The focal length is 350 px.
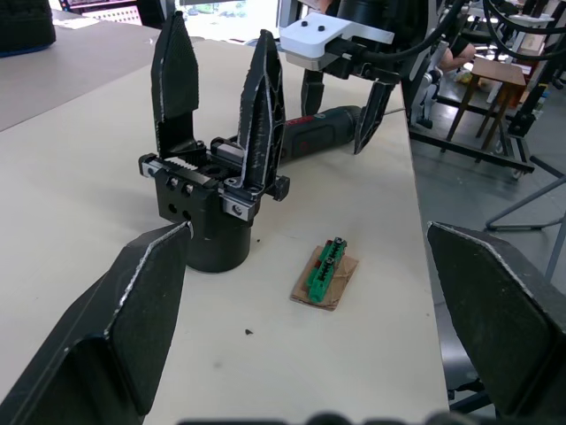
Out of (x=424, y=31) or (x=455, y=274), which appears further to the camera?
(x=424, y=31)

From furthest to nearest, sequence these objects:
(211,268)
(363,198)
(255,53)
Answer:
(363,198) > (211,268) > (255,53)

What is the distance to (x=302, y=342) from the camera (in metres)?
0.19

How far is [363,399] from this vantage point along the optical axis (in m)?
0.17

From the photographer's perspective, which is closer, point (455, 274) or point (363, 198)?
point (455, 274)

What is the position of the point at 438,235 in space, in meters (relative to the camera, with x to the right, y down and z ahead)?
(0.043, 0.007, 0.098)

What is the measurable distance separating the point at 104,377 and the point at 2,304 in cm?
17.2

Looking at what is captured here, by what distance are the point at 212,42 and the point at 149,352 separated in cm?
70.5

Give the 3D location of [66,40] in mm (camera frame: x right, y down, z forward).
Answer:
(-362, -283, 575)

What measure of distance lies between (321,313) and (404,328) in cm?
4.9

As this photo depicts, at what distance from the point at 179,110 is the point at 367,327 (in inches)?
6.45

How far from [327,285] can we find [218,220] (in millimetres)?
77

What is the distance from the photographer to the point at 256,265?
9.16 inches

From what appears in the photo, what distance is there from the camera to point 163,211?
0.671 feet

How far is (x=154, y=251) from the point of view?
0.08 m

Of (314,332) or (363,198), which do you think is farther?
(363,198)

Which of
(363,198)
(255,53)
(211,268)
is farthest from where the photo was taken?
(363,198)

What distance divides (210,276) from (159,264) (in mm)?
147

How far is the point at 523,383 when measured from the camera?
0.06 m

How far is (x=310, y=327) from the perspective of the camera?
0.20 m

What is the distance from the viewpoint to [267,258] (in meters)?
0.24

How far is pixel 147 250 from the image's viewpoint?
0.247 ft

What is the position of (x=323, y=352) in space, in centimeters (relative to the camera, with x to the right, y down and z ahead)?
(2.1, 7.6, 18.5)
